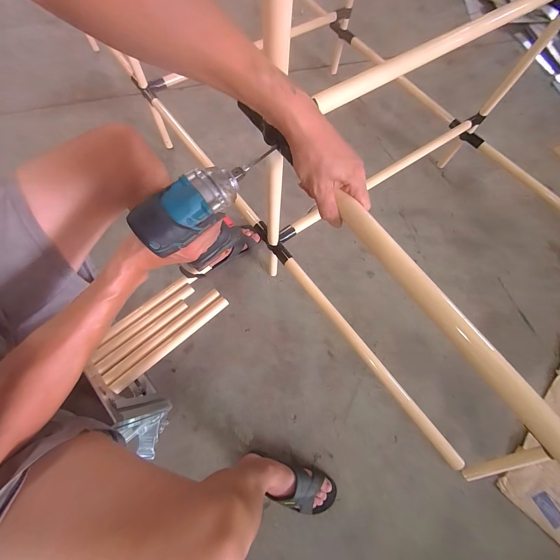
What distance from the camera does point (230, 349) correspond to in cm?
80.3

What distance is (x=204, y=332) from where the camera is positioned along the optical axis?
81.5 centimetres

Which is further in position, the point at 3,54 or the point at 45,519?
the point at 3,54

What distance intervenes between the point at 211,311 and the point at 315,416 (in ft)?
1.366

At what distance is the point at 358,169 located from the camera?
11.69 inches

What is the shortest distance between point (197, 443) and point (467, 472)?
71.3cm

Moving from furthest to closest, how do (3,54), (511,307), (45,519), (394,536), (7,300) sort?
(3,54) → (511,307) → (394,536) → (7,300) → (45,519)

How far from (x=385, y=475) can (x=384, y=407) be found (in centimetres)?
17.0

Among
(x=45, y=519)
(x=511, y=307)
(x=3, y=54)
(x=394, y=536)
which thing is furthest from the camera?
(x=3, y=54)

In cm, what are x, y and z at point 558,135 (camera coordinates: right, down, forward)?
(124.0, -64.2, 117.6)

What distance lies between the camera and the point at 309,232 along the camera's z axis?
0.952 meters

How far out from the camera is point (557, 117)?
122.4 cm

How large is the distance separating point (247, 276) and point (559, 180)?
4.510ft

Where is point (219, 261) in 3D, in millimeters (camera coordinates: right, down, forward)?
(-192, -61, 845)

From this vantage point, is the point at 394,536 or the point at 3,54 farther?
the point at 3,54

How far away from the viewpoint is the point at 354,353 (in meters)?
0.806

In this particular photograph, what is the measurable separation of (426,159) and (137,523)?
1.294 metres

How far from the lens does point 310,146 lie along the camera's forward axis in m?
0.272

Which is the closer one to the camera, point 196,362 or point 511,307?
point 196,362

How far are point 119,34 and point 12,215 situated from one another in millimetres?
292

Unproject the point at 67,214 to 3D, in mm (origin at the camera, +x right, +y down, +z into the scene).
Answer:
(-316, -98, 394)

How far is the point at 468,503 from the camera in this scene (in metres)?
0.678

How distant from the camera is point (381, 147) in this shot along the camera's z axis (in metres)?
1.128
